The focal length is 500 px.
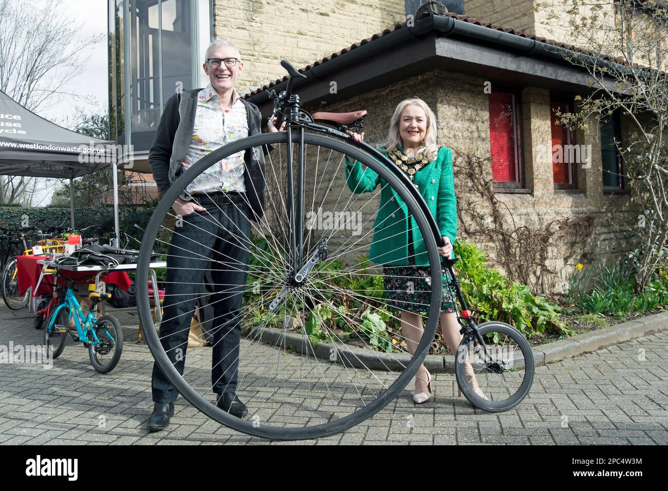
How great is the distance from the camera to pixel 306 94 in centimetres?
729

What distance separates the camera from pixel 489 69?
5.94 metres

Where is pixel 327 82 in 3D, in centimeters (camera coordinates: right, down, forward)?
(-9, -225, 684)

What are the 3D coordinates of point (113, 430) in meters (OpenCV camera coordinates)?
(-1.27, 1.07, 2.85)

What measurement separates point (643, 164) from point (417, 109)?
19.4ft

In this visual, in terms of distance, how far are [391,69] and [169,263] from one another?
405 cm

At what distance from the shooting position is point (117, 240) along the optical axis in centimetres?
790

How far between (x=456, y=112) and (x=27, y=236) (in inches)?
337

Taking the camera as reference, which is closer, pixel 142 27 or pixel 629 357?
pixel 629 357

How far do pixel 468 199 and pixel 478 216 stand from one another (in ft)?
0.83

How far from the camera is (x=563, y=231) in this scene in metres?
7.00

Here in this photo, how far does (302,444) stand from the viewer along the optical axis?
2629 mm

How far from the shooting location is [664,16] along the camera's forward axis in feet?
18.9

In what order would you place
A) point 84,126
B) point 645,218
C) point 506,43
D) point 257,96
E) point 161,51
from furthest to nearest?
point 84,126 > point 161,51 > point 257,96 > point 645,218 > point 506,43

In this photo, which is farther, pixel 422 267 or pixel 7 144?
pixel 7 144

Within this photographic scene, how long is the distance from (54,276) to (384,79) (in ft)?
14.8

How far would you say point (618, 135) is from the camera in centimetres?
834

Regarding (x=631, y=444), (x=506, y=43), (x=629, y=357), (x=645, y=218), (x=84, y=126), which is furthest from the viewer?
(x=84, y=126)

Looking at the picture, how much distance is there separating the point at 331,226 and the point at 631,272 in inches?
176

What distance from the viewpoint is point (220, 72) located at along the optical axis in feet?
9.59

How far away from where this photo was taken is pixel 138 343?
5.37 meters

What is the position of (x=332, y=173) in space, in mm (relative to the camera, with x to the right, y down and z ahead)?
(-19, -1061, 7273)

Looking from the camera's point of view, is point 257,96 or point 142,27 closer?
point 257,96
